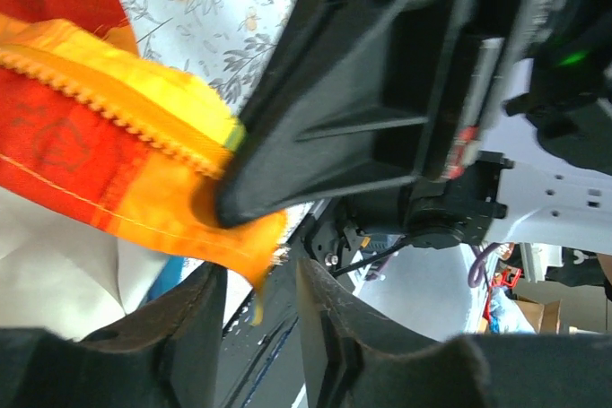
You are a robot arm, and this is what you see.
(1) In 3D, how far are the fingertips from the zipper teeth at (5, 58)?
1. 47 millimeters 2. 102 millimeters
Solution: 2
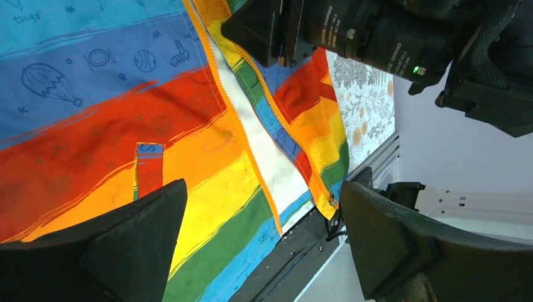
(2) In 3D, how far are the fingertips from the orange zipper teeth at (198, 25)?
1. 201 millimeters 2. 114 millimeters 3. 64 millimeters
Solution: 1
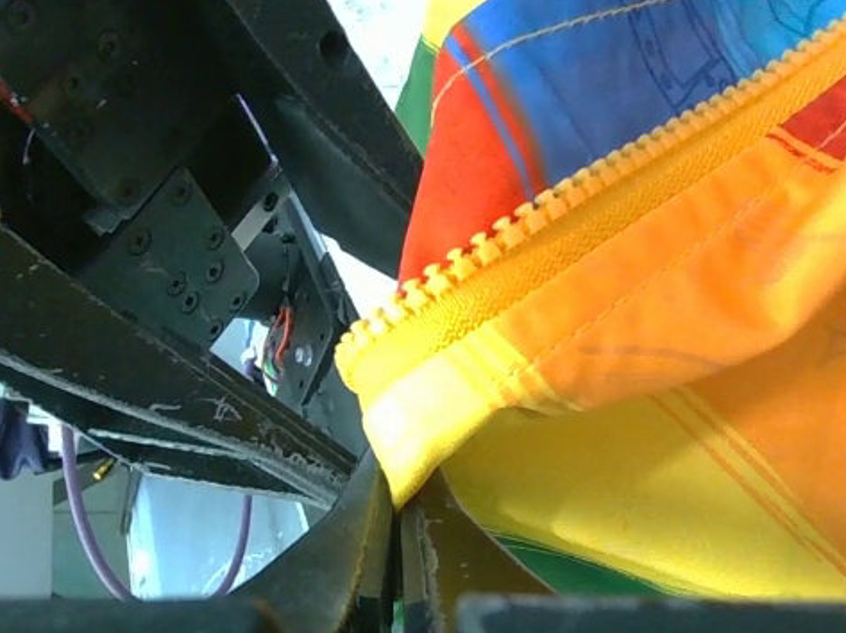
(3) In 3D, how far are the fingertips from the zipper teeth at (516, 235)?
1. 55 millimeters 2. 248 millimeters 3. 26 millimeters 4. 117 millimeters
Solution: 1
